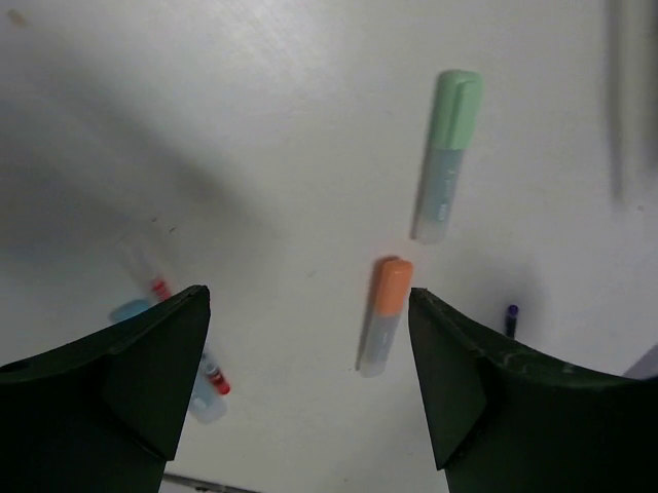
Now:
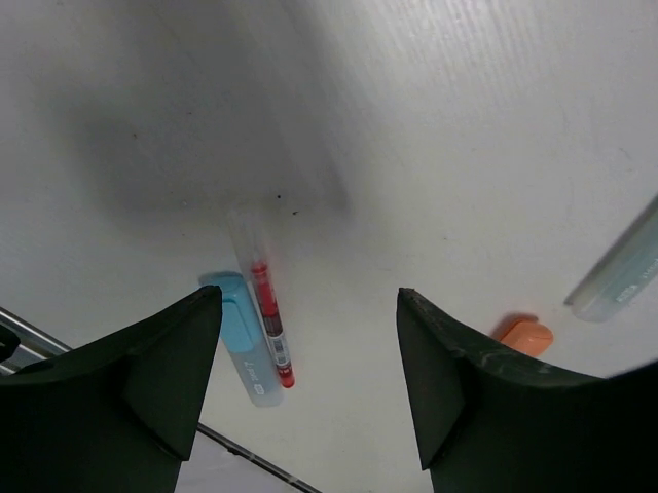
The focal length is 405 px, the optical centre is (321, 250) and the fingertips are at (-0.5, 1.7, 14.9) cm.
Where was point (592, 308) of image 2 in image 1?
[429, 233]
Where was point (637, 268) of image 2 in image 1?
[439, 190]
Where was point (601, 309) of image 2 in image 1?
[435, 231]
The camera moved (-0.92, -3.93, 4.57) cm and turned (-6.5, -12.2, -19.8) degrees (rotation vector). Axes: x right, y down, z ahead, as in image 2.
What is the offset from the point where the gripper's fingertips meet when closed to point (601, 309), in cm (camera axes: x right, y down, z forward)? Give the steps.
In image 1: (435, 231)
Lens distortion: small
With the camera's turn undone = (435, 231) rotated by (6.5, 12.2, 19.8) degrees = (543, 241)
Parallax in y = 241 - 309 = -68 px
Pixels from centre = 241 - 250 = -9 px
Depth = (focal length * move down - pixels from centre * move ahead) / parallax = (405 * (-3.93) - (-9) * 4.57) / (-68) = (-1591.65 - (-41.13)) / (-68) = -1550.52 / (-68) = 22.8 cm
Right of the camera: about 16.0 cm
Down from the camera: about 3.4 cm
From the fingertips = (right, down, depth) - fingertips = (16.0, 3.4, 22.8) - (-0.5, 1.7, 14.9) = (16.5, 1.7, 7.9) cm
Between the fingers? no
